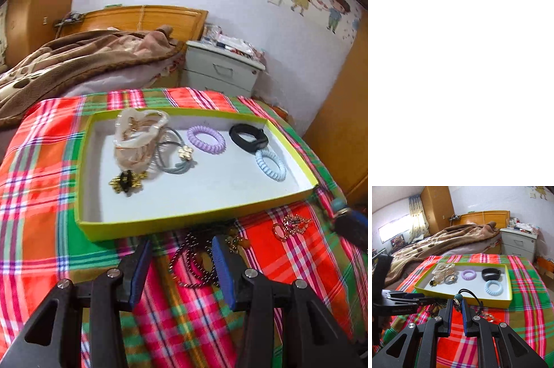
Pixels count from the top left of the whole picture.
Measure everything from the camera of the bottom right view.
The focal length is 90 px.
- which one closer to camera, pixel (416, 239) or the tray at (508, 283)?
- the tray at (508, 283)
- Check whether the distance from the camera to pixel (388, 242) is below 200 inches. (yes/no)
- yes
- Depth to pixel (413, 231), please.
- around 76.8 inches
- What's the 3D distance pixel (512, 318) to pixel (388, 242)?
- around 113.6 inches
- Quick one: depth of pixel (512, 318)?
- around 6.0 inches
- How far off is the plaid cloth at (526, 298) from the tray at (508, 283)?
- around 2.8 inches
